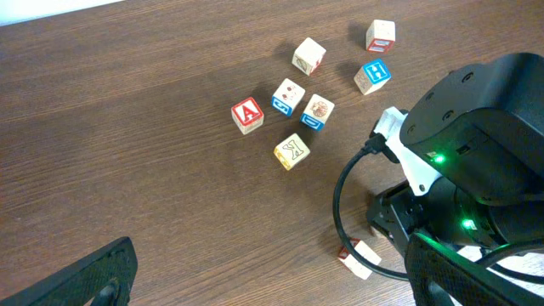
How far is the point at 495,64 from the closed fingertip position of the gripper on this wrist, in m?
0.140

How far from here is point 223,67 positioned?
387 millimetres

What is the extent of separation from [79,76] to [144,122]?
11.3cm

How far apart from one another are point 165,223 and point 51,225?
0.422ft

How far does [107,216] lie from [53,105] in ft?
0.540

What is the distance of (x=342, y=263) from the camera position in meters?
0.329

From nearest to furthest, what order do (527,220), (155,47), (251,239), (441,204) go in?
(527,220)
(441,204)
(251,239)
(155,47)

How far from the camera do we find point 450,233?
21.3cm

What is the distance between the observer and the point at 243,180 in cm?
34.7

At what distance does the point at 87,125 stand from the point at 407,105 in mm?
433

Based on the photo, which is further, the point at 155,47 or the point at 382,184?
the point at 155,47

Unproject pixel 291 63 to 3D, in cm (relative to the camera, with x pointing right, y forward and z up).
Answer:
(2.8, 39.8, 13.0)

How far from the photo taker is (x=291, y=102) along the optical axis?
1.140ft

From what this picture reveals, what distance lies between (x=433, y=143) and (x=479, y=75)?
0.040 meters

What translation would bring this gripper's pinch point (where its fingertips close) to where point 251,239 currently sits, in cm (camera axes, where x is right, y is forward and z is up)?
(-2.5, 23.3, -6.8)

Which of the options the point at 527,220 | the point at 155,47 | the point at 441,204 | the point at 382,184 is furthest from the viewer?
the point at 155,47

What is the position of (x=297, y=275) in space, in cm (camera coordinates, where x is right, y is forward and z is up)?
(2.8, 32.2, -14.3)

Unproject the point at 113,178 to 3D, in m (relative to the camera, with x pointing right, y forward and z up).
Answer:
(-0.195, 0.335, -0.031)

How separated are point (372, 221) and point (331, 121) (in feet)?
0.466

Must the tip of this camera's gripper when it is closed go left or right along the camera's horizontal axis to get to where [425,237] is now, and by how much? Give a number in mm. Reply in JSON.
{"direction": "right", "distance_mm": 51}

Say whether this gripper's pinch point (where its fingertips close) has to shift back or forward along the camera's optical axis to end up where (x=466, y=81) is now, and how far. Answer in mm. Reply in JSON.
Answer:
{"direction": "forward", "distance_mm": 52}

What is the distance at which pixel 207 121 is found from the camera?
364mm

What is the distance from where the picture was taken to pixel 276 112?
375mm

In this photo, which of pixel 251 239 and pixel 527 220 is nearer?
pixel 527 220

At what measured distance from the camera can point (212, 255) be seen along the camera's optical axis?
0.320 meters

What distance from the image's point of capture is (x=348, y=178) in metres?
0.359

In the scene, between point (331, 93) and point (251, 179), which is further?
point (331, 93)
